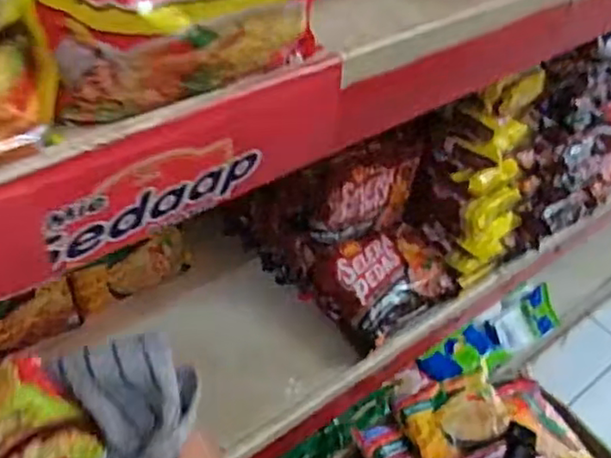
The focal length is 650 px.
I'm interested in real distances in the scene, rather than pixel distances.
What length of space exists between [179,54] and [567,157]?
60.5cm

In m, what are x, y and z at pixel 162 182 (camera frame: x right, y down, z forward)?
(-0.066, -0.022, 0.300)

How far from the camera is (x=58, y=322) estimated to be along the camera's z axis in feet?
2.181

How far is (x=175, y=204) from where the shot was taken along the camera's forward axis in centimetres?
31.4

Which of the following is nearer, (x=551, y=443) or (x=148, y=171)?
(x=148, y=171)

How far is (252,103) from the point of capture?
0.310 m

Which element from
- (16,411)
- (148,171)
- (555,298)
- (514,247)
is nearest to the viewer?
(148,171)

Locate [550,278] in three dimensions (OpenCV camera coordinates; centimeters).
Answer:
(53.3, 10.6, 142.2)

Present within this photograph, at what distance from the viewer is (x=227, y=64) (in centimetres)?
28.2

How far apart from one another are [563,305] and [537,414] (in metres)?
0.701

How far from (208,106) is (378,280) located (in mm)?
426

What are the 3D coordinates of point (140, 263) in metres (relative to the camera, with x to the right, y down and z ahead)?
(-0.176, 0.036, 0.697)

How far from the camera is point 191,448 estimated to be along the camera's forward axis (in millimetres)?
403

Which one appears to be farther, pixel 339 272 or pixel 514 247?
pixel 514 247

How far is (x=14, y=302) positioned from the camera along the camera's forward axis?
0.617 metres

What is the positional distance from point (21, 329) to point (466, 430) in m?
0.490

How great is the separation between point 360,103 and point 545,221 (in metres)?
0.493

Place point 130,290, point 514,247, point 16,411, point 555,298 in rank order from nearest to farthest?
point 16,411, point 130,290, point 514,247, point 555,298

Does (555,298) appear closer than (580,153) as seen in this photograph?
No

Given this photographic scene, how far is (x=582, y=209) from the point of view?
0.846m

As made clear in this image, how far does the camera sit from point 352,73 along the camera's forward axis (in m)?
0.337

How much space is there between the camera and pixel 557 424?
2.627 ft

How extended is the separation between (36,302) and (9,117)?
0.437 meters
